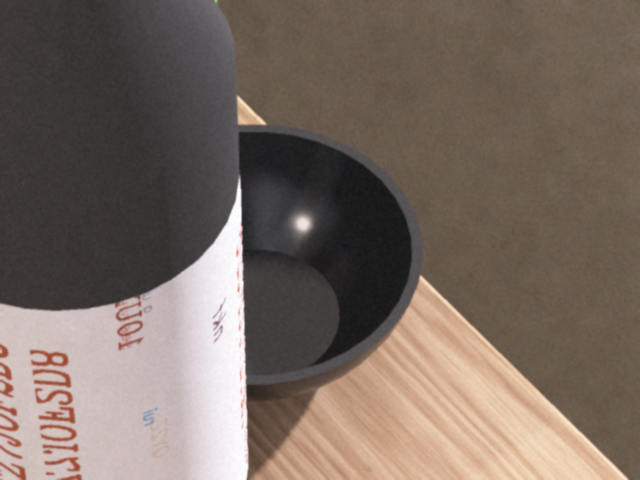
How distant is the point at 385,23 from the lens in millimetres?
1342

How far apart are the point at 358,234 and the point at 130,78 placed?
0.759ft

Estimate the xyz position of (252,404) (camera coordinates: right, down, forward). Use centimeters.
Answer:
(-1.9, 4.6, 71.1)

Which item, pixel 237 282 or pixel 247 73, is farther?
pixel 247 73

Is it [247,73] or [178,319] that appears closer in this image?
[178,319]

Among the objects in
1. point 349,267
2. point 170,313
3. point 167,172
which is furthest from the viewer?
point 349,267

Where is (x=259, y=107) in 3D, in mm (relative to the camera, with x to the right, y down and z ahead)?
(-36, -79, 1523)

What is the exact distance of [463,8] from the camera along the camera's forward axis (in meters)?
1.267

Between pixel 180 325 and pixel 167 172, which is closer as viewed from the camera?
pixel 167 172

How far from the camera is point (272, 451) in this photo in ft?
2.300

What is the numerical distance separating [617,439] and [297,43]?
289 mm

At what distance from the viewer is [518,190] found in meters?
1.309

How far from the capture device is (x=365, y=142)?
1428 mm

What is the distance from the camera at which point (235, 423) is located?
61.4cm

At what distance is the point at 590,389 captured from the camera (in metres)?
1.348

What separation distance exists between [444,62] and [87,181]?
2.651 feet

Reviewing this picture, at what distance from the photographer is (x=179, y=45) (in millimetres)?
515

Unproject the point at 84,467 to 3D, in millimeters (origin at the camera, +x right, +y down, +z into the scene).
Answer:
(-54, 52, 584)

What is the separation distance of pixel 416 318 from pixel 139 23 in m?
0.244

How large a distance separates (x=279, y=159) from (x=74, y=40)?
0.792 ft

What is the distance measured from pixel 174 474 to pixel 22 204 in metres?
0.107

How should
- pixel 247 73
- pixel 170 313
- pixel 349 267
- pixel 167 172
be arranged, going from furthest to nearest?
pixel 247 73, pixel 349 267, pixel 170 313, pixel 167 172

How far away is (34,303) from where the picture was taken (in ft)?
1.769
